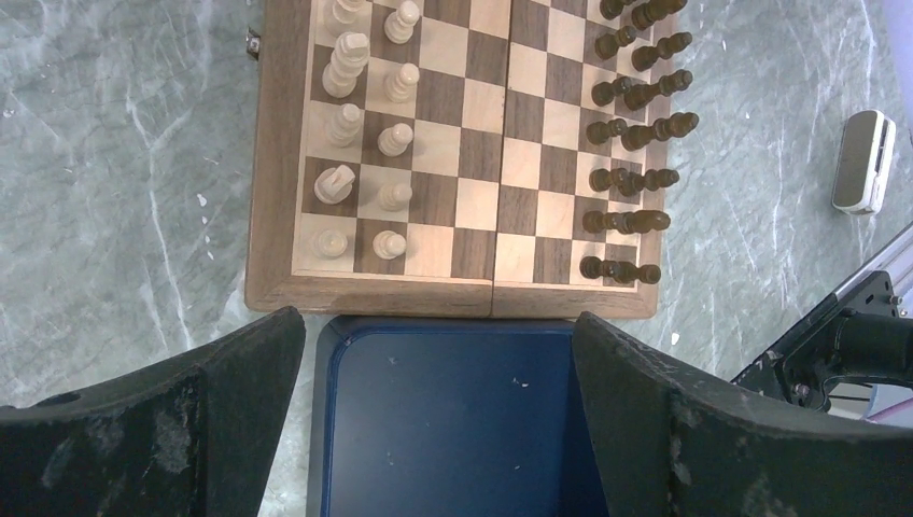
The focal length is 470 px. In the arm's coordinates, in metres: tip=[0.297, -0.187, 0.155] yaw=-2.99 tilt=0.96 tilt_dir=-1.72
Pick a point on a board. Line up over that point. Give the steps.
Board: at (499, 161)
Where the gripper would land: (358, 293)
Error right in the image ≈ 0.087 m
Error up in the image ≈ 0.083 m
Image right, in the arm's axes = (cos(yaw), sin(yaw)) = (cos(-2.99), sin(-2.99)) = (-0.989, -0.151)
Image up, in the arm's axes = (-sin(yaw), cos(yaw)) = (0.151, -0.989)
Move = error right × image right + error up × image up = 0.087 × (-0.989, -0.151) + 0.083 × (0.151, -0.989) = (-0.074, -0.095) m
Target = tip + move = (0.297, -0.187) + (-0.074, -0.095) = (0.223, -0.282) m
Distance to move = √((-0.074)² + (-0.095)²) = 0.120 m
Lined up before moving (within 0.02 m)? 0.120 ≥ 0.02, so no
